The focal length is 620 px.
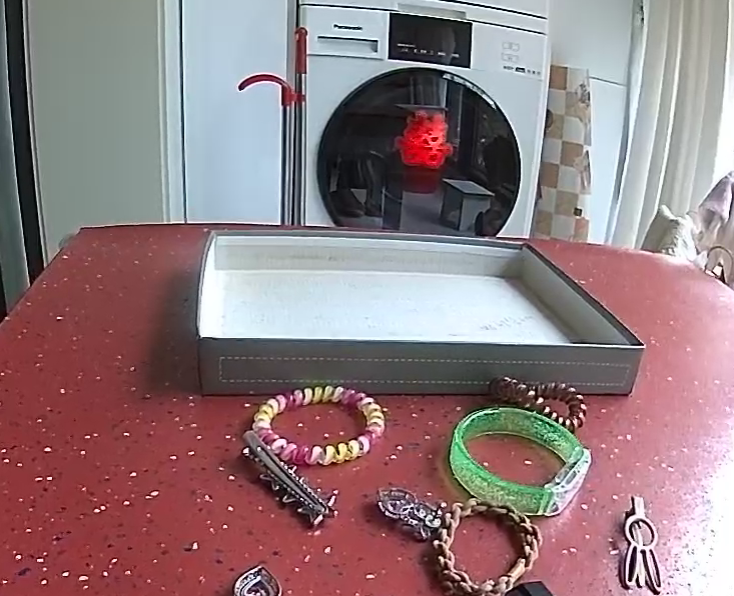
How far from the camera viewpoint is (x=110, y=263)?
0.539 m

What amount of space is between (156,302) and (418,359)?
0.731 feet

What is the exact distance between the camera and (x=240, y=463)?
290 millimetres

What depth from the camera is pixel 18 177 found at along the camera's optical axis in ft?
3.508

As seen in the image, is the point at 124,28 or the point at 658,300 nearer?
the point at 658,300

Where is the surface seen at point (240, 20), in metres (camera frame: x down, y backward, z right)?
(-0.647, -1.301, -0.255)

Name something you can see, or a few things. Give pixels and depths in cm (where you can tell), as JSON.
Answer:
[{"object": "pastel bead bracelet", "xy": [317, 413]}, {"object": "braided bracelet", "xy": [486, 549]}, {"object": "silver clip", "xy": [287, 487], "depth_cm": 27.0}, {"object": "red speckled table", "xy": [79, 422], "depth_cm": 30.9}, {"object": "green bangle", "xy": [518, 462]}, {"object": "grey tray", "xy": [418, 370], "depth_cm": 36.2}]

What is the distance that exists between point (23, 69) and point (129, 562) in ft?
3.581

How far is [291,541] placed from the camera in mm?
246

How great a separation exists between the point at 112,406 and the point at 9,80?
3.211 ft

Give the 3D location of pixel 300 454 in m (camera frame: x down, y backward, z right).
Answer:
(0.076, -0.294, -0.032)

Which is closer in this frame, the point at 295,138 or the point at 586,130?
the point at 295,138

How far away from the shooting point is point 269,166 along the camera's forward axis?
1448mm

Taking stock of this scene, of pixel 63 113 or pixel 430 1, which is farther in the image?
pixel 430 1

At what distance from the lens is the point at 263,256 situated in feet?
1.751

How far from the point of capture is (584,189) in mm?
1592

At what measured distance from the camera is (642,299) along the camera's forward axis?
592mm

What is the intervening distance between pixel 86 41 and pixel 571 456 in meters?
1.063
